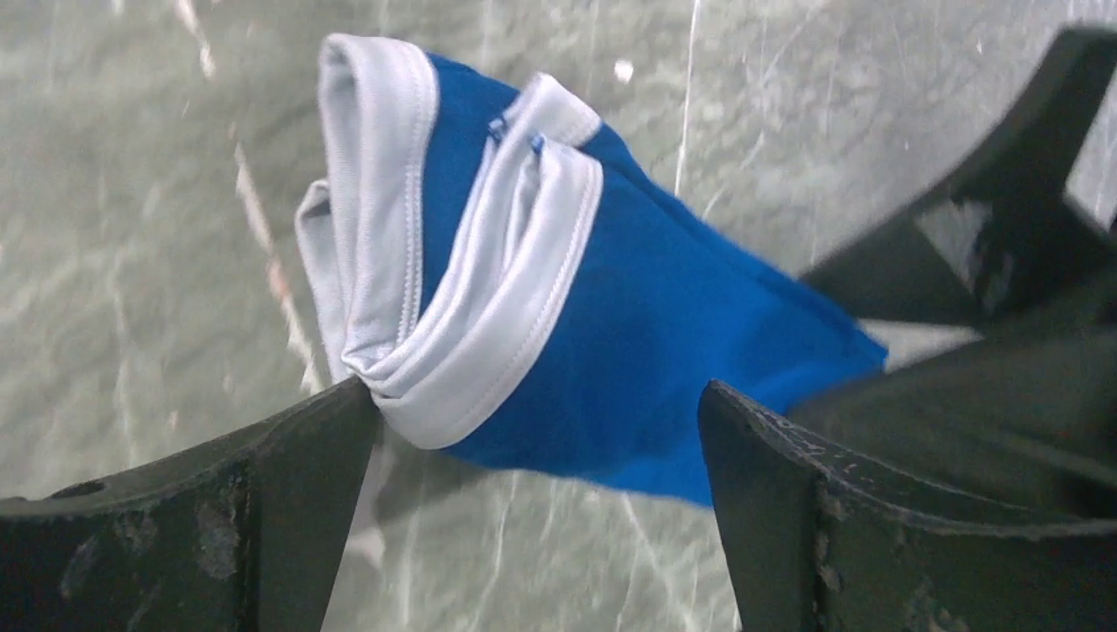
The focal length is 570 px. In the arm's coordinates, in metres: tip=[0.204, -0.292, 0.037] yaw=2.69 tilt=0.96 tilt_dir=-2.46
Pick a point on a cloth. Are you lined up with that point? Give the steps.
Cloth: at (536, 302)
Spot straight below the gripper: (533, 386)
Offset right in the picture ≈ -0.006 m
Offset up in the picture ≈ 0.022 m
Picture right, in the arm's axes = (cos(yaw), sin(yaw)) = (cos(2.69), sin(2.69)) = (-0.900, 0.436)
Picture up, in the arm's axes = (-sin(yaw), cos(yaw)) = (-0.436, -0.900)
Move = offset right × picture right + offset up × picture up = -0.006 × (-0.900, 0.436) + 0.022 × (-0.436, -0.900) = (-0.004, -0.022) m
New position = tip + move = (0.204, -0.292) + (-0.004, -0.022) = (0.200, -0.314) m
Length of the move = √((-0.004)² + (-0.022)²) = 0.022 m
Lined up (within 0.02 m)? 0.022 ≥ 0.02, so no
